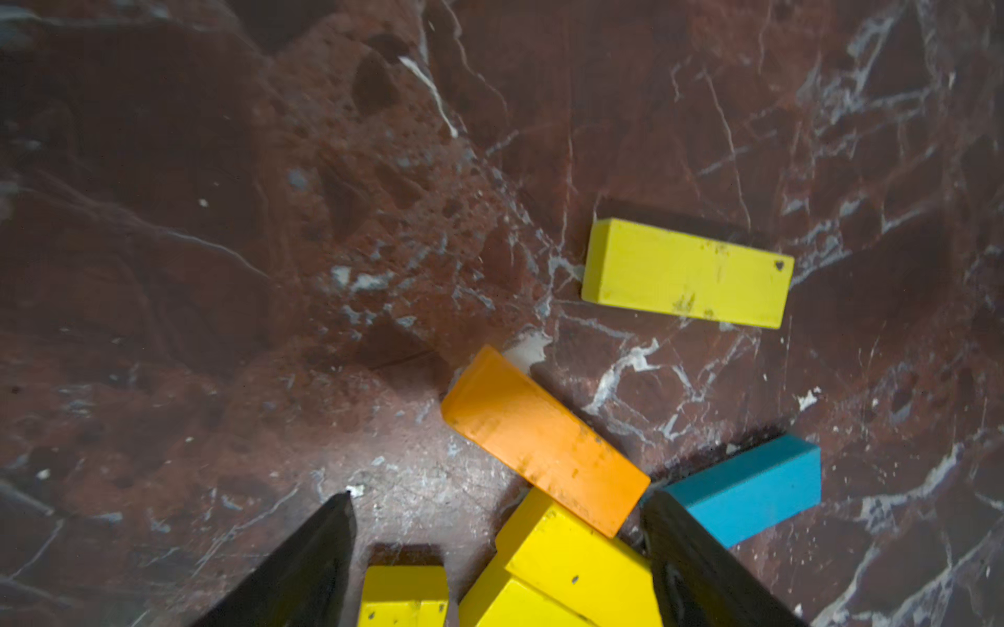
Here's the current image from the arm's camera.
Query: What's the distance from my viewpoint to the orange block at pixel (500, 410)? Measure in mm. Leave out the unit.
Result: 124
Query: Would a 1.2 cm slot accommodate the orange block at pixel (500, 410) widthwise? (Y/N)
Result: N
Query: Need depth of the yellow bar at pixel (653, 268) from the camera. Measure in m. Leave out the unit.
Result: 0.130
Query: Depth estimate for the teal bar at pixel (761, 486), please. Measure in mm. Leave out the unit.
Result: 160
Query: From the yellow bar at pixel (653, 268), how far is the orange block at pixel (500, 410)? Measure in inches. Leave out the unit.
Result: 2.9
